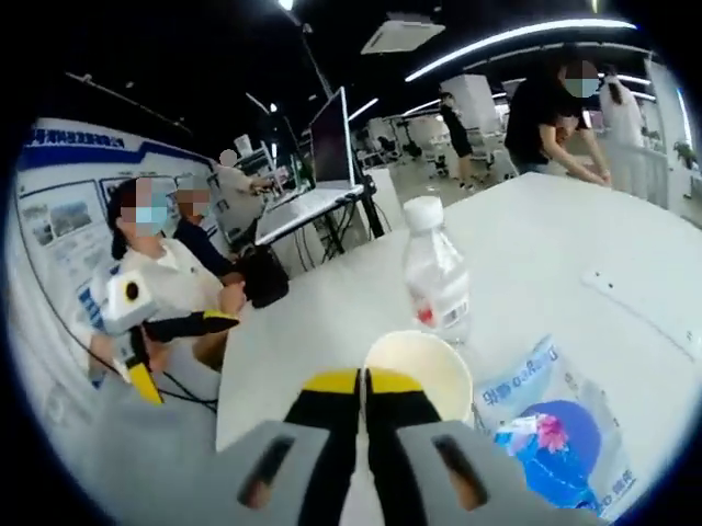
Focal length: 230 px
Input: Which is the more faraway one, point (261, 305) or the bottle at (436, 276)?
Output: Point (261, 305)
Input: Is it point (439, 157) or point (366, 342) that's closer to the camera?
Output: Point (366, 342)
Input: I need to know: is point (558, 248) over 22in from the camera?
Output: No
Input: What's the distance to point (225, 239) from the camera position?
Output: 148in
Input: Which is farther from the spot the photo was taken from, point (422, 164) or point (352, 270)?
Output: Point (422, 164)
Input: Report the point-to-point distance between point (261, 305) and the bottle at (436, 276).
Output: 17in
